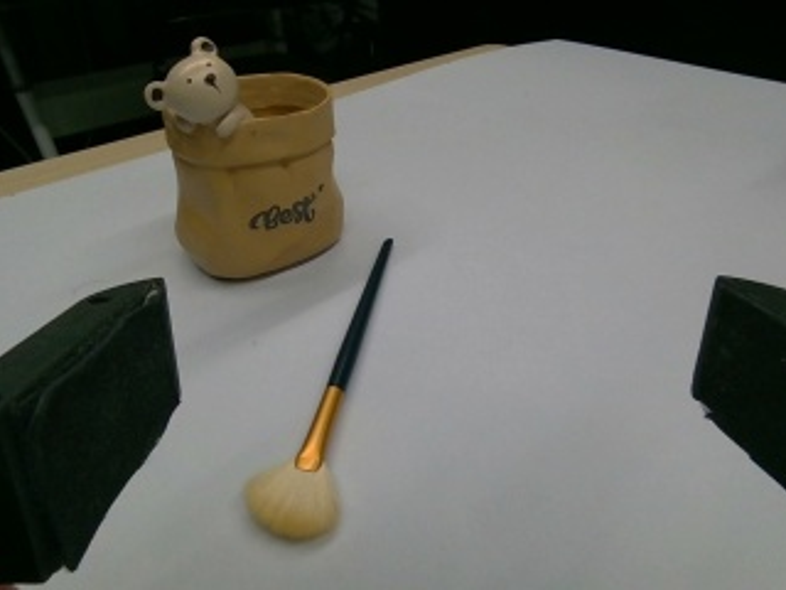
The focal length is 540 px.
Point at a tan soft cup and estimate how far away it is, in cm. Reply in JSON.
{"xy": [259, 190], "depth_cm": 23.4}
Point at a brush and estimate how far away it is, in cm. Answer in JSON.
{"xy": [291, 492], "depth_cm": 16.3}
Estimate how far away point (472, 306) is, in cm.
24.5
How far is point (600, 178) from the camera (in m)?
0.347
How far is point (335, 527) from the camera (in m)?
0.161
